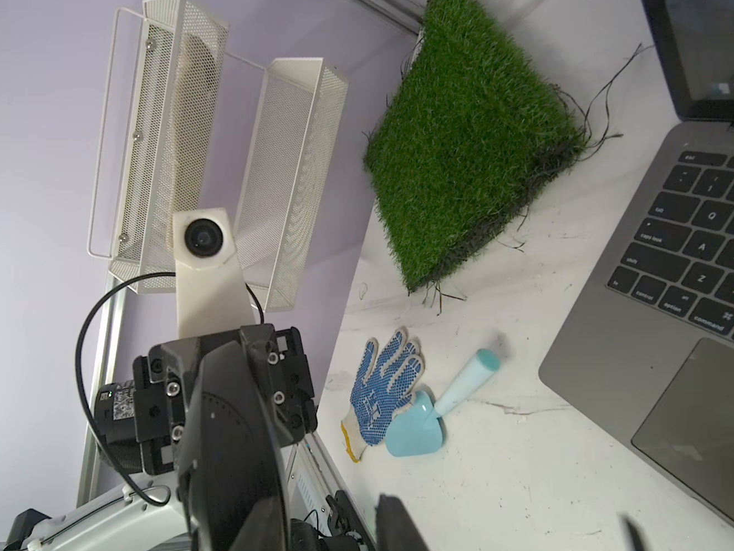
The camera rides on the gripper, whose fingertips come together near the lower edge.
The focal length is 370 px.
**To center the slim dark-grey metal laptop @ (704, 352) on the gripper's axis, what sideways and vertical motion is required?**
right 9.9 in; down 1.9 in

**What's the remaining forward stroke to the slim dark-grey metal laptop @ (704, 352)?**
5.8 in

